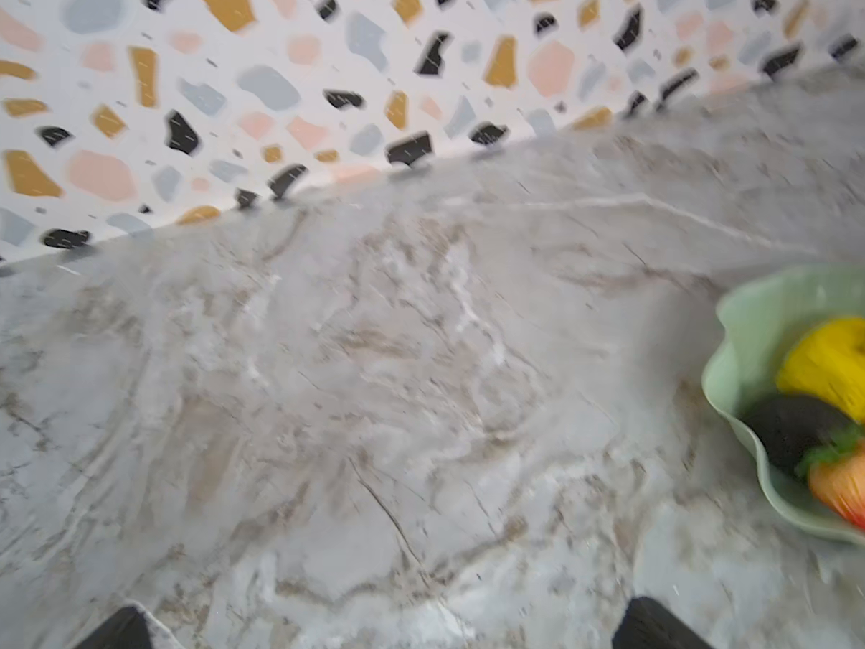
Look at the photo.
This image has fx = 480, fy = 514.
What direction, left or right, puts the gripper in line with the dark oval fruit?
Answer: right
From the tips of the fingers, how far forward along the approach axis is the dark oval fruit? [mm] A rough figure will do.
Answer: 209
